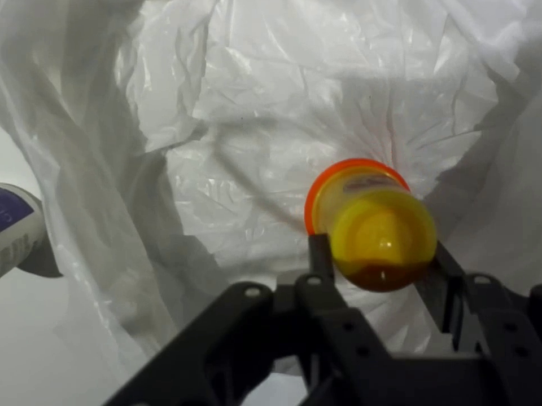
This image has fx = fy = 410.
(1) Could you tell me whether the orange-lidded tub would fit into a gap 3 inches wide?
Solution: Yep.
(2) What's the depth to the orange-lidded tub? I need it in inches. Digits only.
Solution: 5.6
